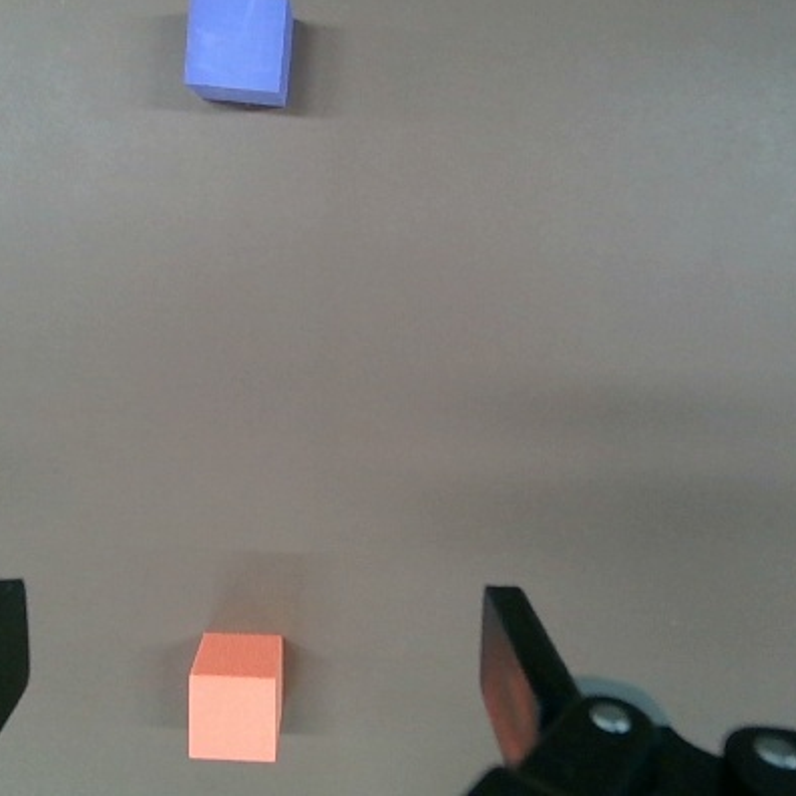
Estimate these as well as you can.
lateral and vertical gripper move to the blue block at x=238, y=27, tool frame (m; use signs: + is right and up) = -0.031, 0.198
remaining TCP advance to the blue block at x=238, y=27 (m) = 0.333
